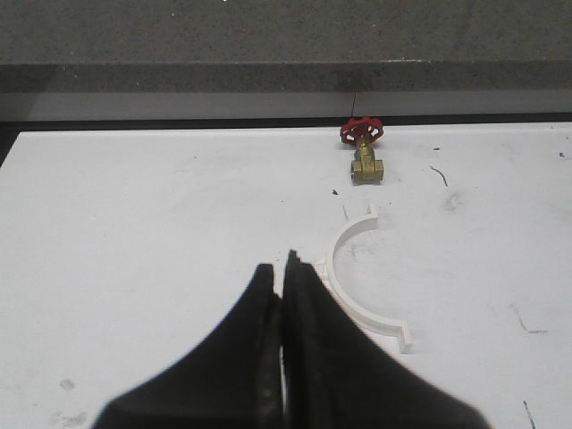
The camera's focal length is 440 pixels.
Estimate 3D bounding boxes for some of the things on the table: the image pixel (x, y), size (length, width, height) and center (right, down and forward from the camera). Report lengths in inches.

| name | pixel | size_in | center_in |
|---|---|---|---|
| brass valve with red handle | [361, 133] | [3.1, 2.0, 1.7] | [3.4, -3.0, 19.6] |

